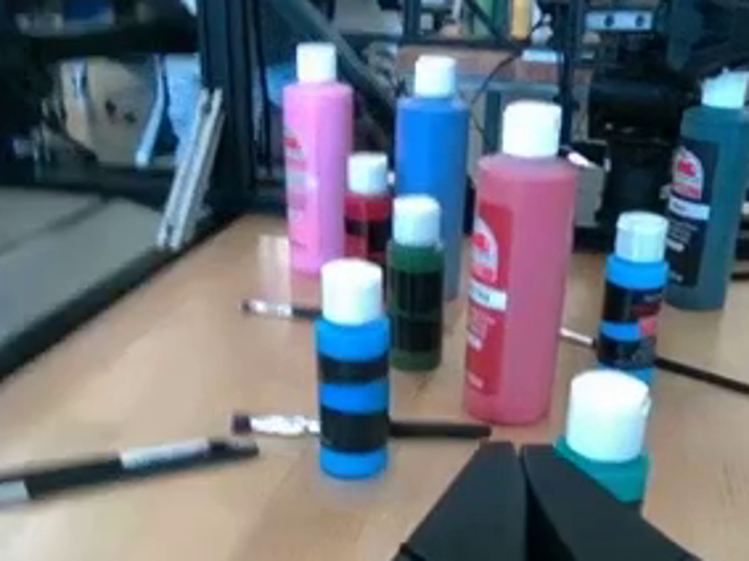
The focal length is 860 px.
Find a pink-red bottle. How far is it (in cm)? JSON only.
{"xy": [528, 181], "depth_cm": 40.3}
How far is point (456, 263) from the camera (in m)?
0.615
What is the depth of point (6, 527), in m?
0.367
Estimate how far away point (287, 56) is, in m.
0.744
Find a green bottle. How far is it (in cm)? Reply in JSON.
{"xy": [414, 244], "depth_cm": 48.7}
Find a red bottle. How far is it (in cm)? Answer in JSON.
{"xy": [369, 165], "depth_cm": 57.2}
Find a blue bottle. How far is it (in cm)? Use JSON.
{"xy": [355, 324], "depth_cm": 38.2}
